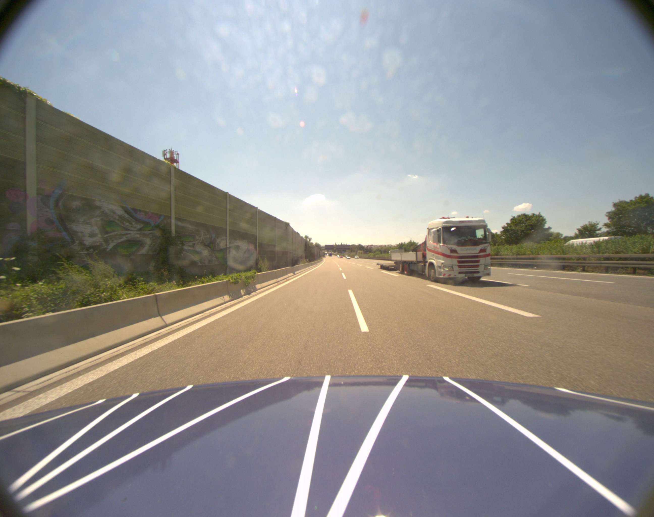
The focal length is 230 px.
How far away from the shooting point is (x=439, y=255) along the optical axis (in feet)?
44.6

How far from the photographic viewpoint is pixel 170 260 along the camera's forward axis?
891 cm

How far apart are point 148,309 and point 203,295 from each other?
7.04 feet

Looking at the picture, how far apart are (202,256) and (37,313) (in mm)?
6875

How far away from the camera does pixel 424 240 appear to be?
45.9ft

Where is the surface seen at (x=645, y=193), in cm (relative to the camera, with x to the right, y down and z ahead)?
(3969, -843, 2877)

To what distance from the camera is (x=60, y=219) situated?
5707mm

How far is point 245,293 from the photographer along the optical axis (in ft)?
34.1

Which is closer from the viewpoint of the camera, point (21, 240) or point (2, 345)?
point (2, 345)

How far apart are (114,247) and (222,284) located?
330 centimetres

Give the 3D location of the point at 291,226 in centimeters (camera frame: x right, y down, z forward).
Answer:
(-435, -409, 2684)

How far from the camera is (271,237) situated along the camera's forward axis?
19867 mm

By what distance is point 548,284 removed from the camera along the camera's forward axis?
36.0ft

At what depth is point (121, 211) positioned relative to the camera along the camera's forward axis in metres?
7.19

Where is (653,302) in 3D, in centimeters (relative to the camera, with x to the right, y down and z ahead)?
(984, 124, 694)

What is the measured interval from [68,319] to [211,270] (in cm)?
725

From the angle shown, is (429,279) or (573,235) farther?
(573,235)

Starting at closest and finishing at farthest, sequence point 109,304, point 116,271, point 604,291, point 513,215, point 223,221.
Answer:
point 109,304
point 116,271
point 604,291
point 223,221
point 513,215

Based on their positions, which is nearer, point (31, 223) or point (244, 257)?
point (31, 223)

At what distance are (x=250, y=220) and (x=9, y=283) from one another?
40.2ft

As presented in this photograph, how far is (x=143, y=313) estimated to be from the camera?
5.13 m

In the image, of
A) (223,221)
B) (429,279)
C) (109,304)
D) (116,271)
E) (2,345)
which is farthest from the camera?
(429,279)

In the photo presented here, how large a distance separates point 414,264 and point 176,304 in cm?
1361
